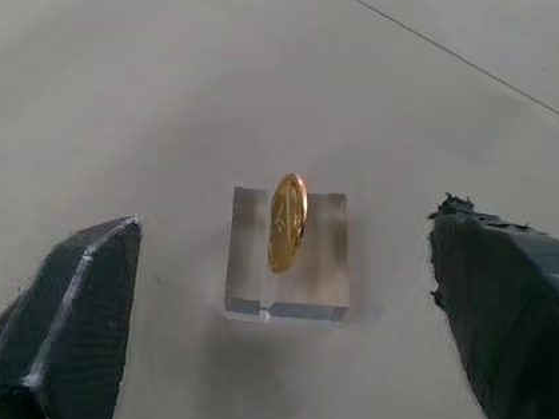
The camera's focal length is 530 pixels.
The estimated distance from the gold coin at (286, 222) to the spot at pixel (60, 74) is 9.2 cm.
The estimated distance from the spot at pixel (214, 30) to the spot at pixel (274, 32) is 2.0 cm.
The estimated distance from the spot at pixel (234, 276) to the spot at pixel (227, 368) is 2.1 cm.
